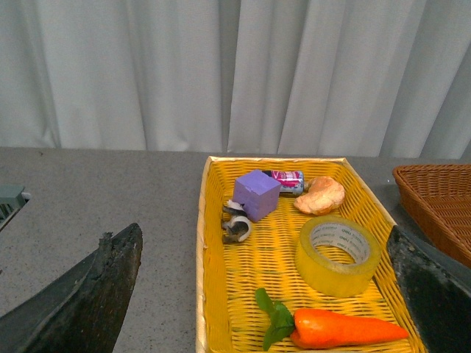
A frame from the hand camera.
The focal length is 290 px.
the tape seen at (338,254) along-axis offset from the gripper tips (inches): 10.1
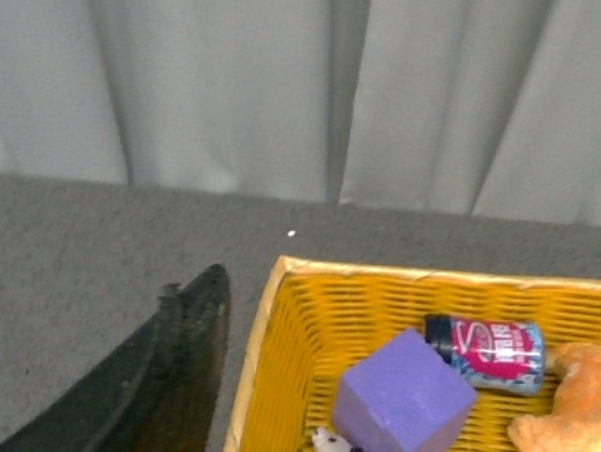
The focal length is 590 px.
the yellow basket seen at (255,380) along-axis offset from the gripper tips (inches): 6.1
